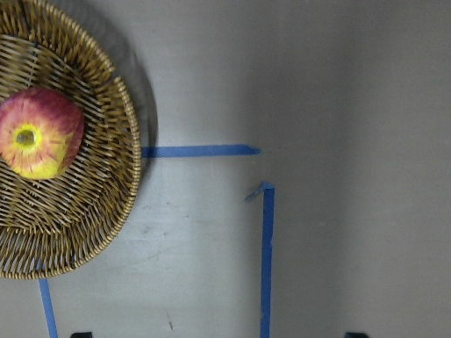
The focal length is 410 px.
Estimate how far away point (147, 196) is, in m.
0.392
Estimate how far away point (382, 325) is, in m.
0.416
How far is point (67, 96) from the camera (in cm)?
36.0
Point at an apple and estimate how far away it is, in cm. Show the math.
Pixel: (38, 125)
Edges: (16, 172), (56, 92)
Apparent size = √((56 − 16)² + (172 − 92)²) = 89 px
Physical size ≈ 7.0 cm
Depth = focal length × physical size ÷ apparent size = 410 × 7.0 ÷ 89 = 32.2 cm
